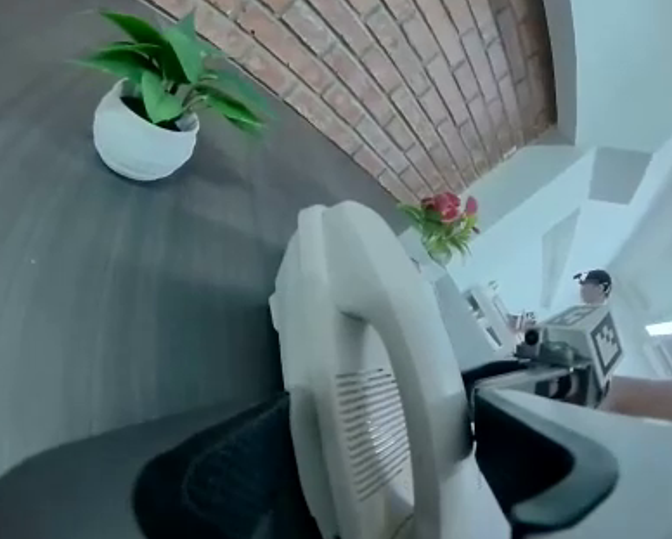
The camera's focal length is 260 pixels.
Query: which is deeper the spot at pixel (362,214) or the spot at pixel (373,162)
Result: I'd go with the spot at pixel (373,162).
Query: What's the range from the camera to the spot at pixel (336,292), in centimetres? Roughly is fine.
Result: The camera is 10 centimetres from the spot at pixel (336,292).
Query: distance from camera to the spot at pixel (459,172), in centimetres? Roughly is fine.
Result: Somewhere near 84 centimetres.
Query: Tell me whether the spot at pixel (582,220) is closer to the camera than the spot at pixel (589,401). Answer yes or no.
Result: no
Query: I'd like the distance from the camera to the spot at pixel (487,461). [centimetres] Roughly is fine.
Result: Its depth is about 6 centimetres.
